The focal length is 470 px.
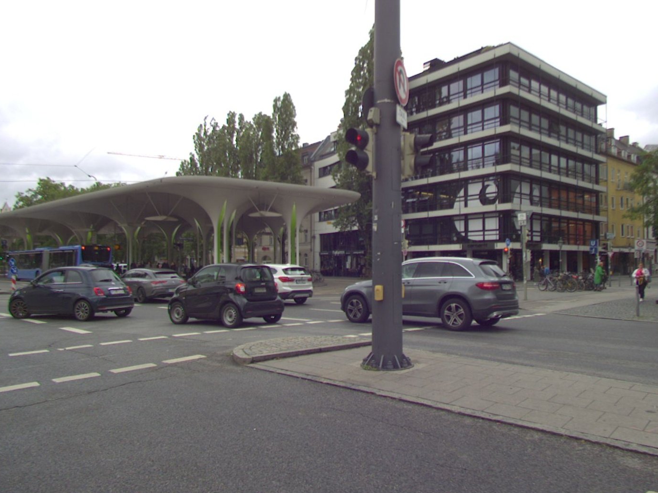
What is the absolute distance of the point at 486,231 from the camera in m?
46.0

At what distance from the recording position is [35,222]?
5453 centimetres

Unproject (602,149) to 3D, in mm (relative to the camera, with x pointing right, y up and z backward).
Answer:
(35734, 12264, -60867)

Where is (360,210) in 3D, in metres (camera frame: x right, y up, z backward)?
(3.43, 3.74, -50.64)

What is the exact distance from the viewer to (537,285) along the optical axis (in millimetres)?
9545

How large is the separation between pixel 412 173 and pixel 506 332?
5.64 meters

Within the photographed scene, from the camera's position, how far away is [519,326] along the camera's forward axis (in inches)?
432

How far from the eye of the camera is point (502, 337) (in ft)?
32.2

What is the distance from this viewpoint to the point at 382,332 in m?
10.9

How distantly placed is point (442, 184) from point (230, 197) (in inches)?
1040

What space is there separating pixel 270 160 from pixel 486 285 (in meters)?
58.5

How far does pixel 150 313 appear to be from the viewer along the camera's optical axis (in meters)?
16.4

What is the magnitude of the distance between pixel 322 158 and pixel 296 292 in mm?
53459

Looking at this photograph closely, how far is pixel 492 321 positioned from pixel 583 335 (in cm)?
204

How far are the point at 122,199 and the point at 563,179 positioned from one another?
4324cm

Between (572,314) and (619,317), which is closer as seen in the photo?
(619,317)

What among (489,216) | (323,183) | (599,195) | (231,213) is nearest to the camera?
(231,213)

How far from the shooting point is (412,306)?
1124 cm

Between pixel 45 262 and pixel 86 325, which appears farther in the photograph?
pixel 45 262

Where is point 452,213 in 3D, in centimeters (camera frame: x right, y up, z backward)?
(1268, 329, -4825)

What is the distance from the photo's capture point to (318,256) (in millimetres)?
68552

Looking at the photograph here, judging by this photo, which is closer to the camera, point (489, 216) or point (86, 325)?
point (86, 325)

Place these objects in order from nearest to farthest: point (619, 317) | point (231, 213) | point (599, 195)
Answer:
point (619, 317)
point (231, 213)
point (599, 195)
